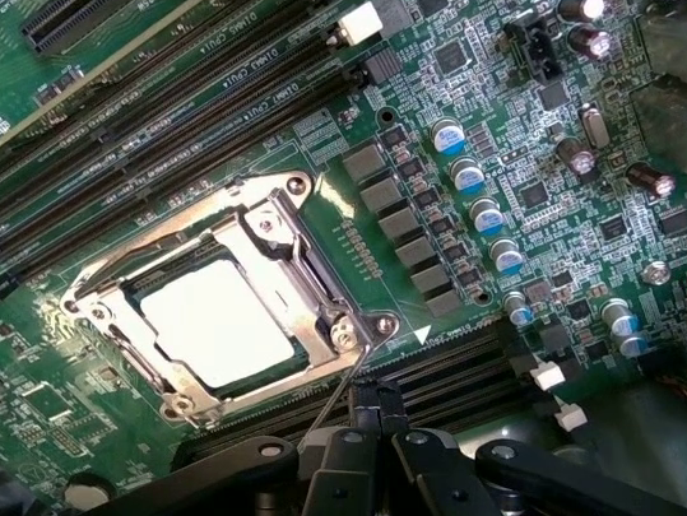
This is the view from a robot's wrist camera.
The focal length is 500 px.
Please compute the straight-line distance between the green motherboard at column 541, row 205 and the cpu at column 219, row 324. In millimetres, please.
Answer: 104
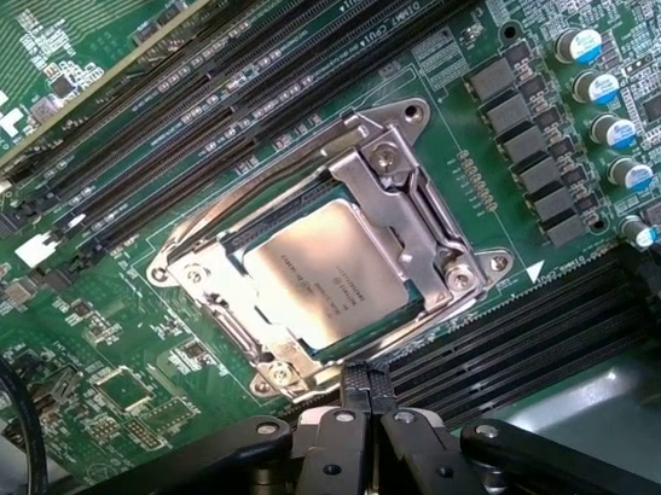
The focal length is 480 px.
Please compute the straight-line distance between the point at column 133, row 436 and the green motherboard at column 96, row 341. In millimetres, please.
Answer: 46
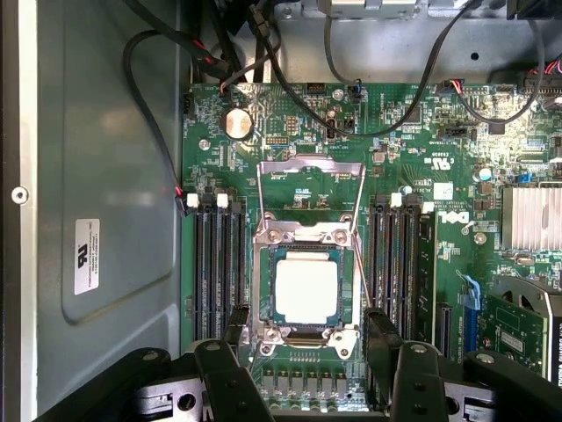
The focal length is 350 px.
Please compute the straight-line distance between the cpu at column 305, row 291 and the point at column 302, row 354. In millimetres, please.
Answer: 49
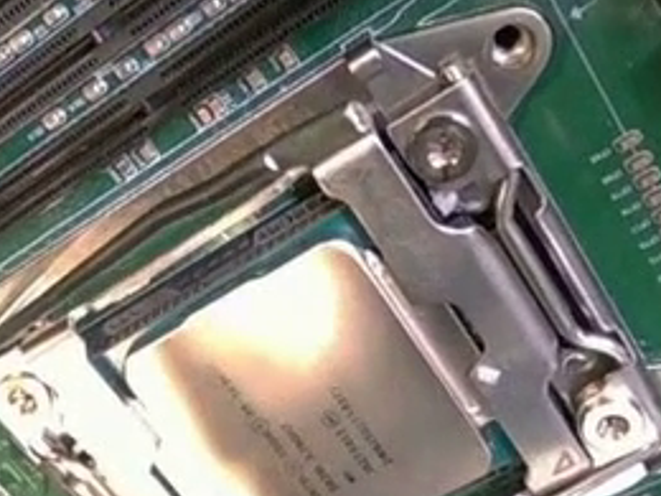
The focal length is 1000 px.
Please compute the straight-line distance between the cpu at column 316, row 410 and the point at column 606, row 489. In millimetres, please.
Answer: 46
